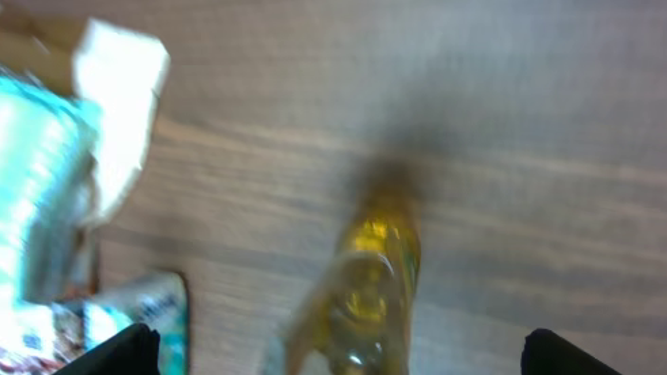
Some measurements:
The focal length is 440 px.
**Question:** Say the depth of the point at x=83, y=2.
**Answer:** About 25.7 cm

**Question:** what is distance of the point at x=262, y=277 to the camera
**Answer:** About 26.0 cm

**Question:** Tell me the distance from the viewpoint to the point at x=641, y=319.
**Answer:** About 21.8 cm

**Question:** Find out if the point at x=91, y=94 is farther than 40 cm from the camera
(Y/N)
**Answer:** N

